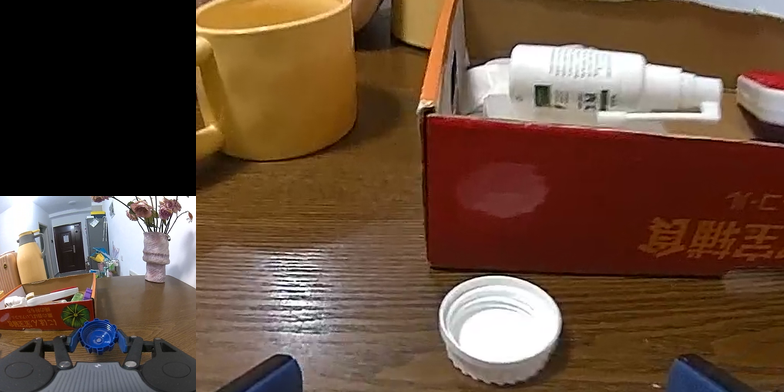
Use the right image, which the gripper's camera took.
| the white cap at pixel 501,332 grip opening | 4.2 cm |
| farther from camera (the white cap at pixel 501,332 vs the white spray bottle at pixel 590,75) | the white spray bottle |
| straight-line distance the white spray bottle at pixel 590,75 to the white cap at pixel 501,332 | 11.9 cm |
